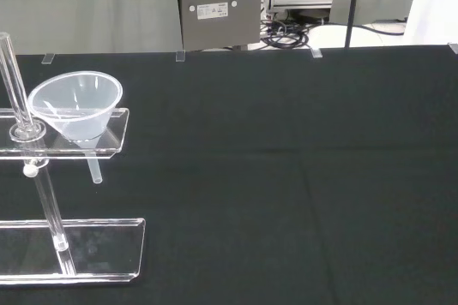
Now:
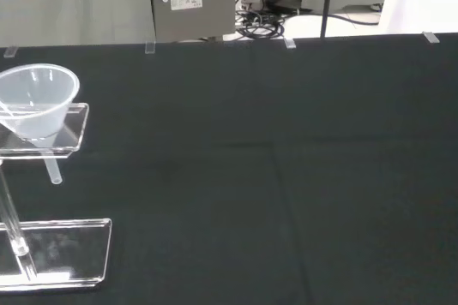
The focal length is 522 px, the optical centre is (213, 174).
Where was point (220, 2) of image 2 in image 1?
[246, 12]
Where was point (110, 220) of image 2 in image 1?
[143, 220]
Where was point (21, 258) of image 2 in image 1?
[60, 253]
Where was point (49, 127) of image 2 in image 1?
[93, 129]
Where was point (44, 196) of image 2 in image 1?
[81, 196]
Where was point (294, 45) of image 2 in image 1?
[321, 55]
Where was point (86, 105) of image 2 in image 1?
[126, 110]
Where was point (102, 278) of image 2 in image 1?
[137, 273]
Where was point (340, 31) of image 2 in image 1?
[364, 41]
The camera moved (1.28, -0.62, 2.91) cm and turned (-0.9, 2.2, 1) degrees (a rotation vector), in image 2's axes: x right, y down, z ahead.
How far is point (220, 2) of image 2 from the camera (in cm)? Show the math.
Same point in image 1: (246, 12)
Lens distortion: small
With the camera's turn undone = (246, 12) rotated by (0.9, -2.2, -1) degrees = (223, 3)
Shift in x = 223 - 220 = 3 px, too small to triangulate
Depth ~ 219.2 cm
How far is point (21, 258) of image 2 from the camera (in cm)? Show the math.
Same point in image 1: (60, 253)
Lens distortion: small
With the camera's turn undone = (60, 253) rotated by (0.9, -2.2, -1) degrees = (40, 248)
Shift in x = 40 - 21 = 19 px
Pixels from centre = 40 - 213 = -173 px
Depth = (focal length * move right - pixels from centre * move ahead) / shift = (522 * 1.28 - (-173) * 2.91) / 19 = (668.16 - (-503.43)) / 19 = 1171.59 / 19 = 61.7 cm
